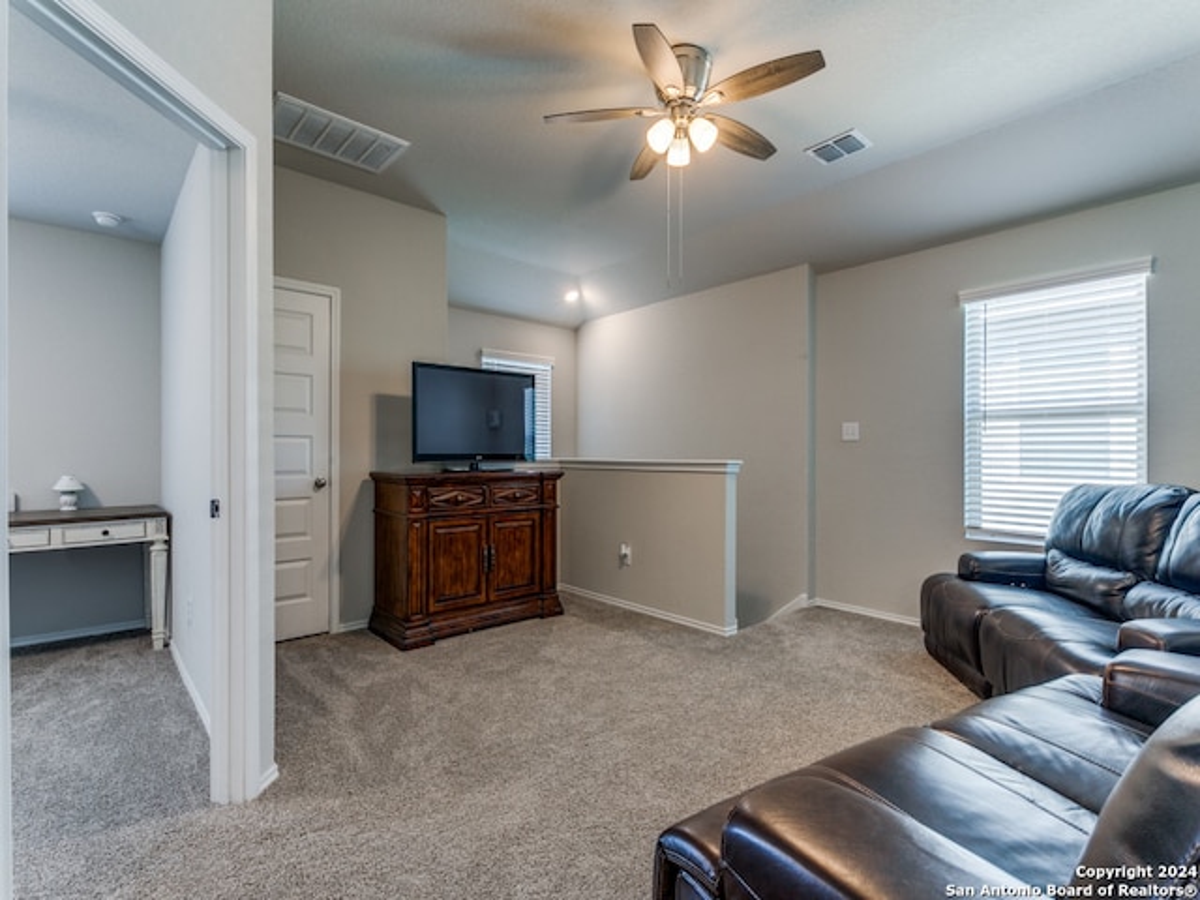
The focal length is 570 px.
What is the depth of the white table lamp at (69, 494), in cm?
332.2
